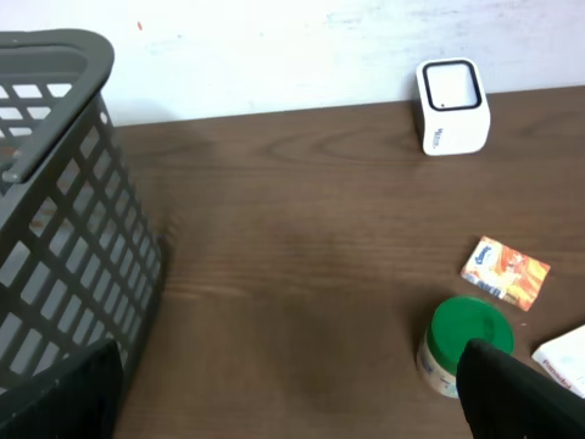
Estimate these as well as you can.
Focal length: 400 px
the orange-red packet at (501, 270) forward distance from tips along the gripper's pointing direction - 0.280 m
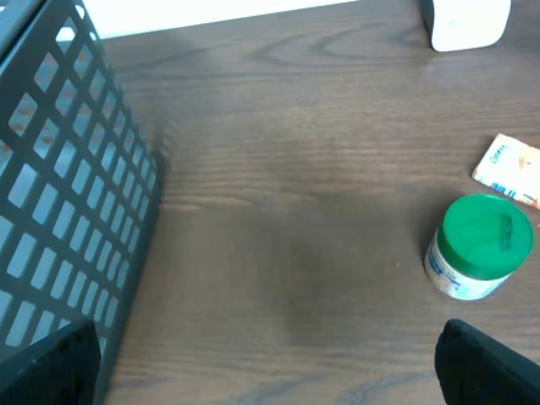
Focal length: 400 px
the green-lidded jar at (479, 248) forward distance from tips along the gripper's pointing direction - 0.180 m
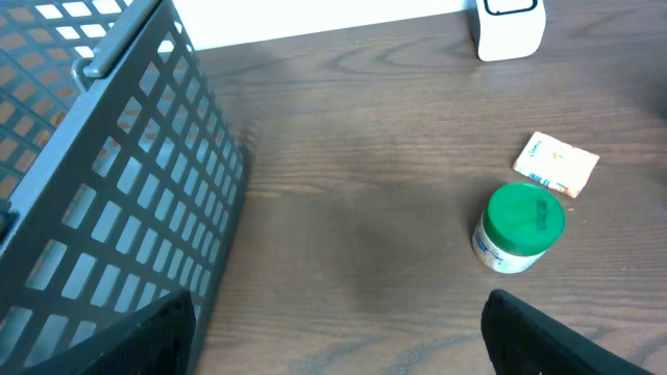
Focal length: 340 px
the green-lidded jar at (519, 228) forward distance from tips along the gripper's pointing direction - 0.186 m
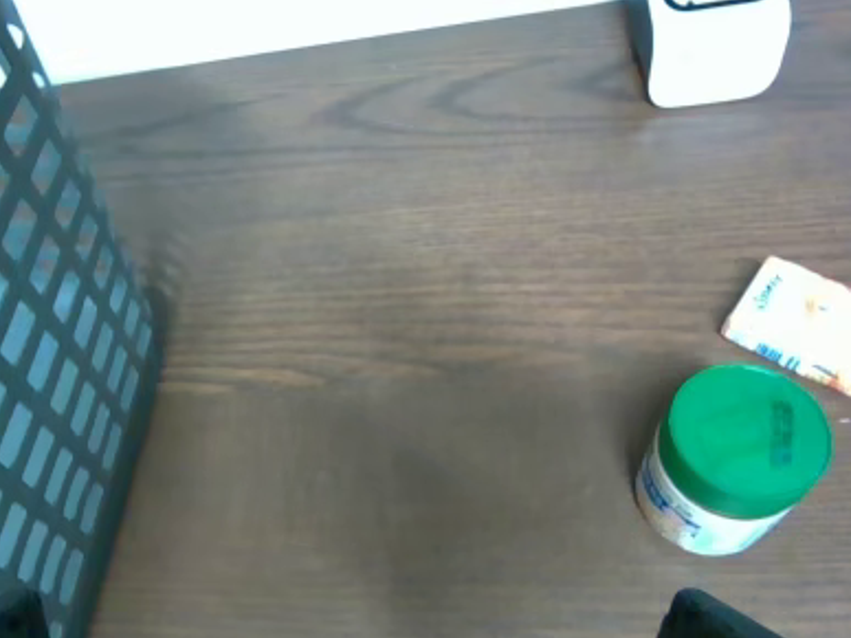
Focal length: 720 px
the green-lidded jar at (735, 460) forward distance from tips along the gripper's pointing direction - 0.186 m
